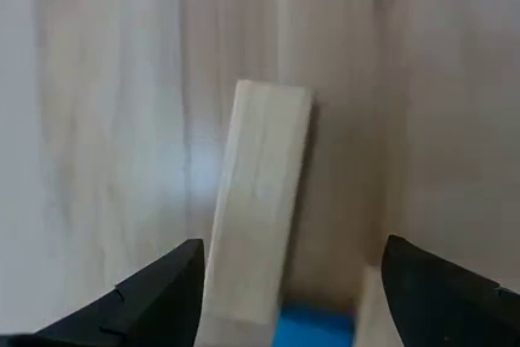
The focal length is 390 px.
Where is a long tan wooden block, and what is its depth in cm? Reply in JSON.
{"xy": [272, 107], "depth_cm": 13.4}
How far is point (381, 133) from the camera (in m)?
0.138
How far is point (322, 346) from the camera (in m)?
0.129
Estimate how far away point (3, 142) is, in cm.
15.1
